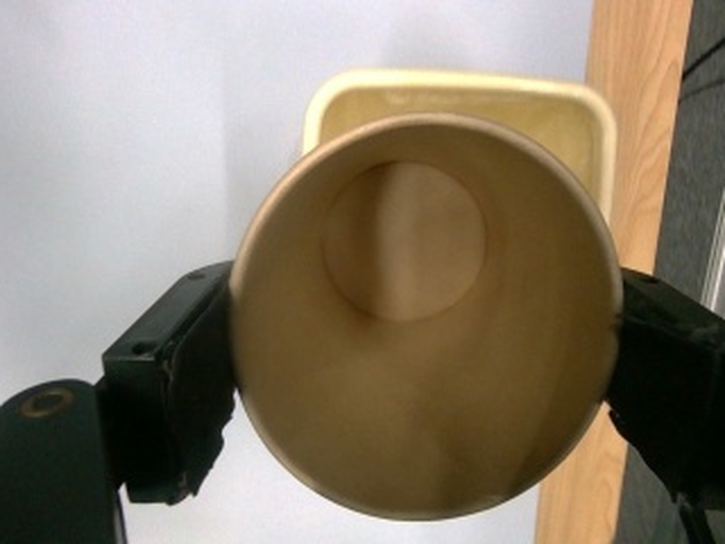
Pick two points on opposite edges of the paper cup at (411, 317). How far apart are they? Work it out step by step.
Real size ≈ 6.6 cm
Edge pixels: (234, 317), (615, 317)
Size in the image = 615 - 234 = 381 px
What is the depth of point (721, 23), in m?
1.051
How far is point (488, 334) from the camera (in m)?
0.139
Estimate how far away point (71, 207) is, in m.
0.365
